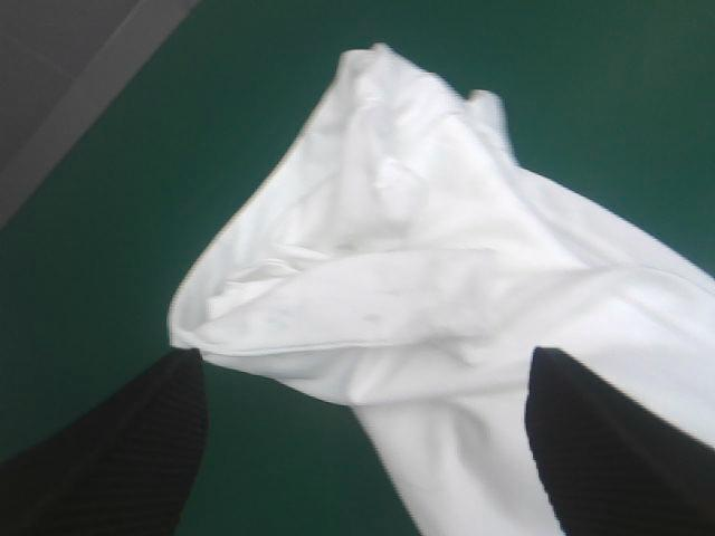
[request] Hey, is the hand aimed at the T-shirt seen at 425,302 to within about 4.3 cm? (yes/no)
[reply] no
[request] How far away from the viewer does the T-shirt seen at 425,302 sit? Report lengths in cm. Tell me briefly.
[reply] About 28.2 cm.
